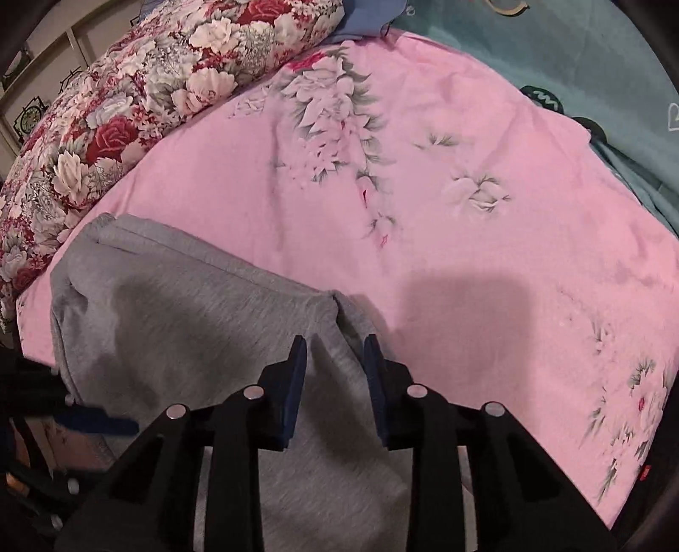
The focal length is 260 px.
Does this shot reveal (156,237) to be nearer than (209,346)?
No

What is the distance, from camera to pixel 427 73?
25.5cm

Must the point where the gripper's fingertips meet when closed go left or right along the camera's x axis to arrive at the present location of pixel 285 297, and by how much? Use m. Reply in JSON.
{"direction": "left", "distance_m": 0.033}

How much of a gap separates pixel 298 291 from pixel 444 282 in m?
0.102

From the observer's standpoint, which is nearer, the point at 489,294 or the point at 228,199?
the point at 489,294

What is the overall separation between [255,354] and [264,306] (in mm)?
31

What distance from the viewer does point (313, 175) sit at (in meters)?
0.221

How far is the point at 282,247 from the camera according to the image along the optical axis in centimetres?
19.7

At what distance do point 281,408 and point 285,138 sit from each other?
25.5 cm

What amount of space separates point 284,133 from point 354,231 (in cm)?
14.7

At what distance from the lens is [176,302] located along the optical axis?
156mm

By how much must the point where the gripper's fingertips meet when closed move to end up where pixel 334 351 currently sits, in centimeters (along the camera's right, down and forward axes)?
(-0.2, 0.7, 2.0)

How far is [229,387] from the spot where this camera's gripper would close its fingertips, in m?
0.075

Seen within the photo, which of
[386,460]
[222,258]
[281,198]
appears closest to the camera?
[386,460]

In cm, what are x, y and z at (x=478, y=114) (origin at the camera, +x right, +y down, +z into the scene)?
(16.0, -18.3, 22.0)

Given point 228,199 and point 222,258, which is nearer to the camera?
point 222,258

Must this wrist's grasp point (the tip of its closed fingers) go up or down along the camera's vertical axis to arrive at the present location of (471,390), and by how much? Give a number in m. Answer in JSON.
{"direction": "down", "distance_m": 0.039}

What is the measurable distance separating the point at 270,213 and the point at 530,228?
228 millimetres

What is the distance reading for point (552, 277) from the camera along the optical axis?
0.540 feet

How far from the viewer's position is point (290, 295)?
0.165 meters

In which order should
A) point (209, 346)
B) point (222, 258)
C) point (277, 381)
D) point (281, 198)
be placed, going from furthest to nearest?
point (281, 198) → point (222, 258) → point (209, 346) → point (277, 381)

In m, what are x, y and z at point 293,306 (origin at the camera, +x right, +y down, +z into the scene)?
(-0.026, 0.018, 0.162)

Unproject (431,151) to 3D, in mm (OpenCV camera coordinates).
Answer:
(90, -119, 216)

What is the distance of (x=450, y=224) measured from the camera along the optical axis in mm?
191

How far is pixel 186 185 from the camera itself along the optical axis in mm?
236

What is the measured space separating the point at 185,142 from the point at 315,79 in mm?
191

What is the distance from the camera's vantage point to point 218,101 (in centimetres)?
29.1
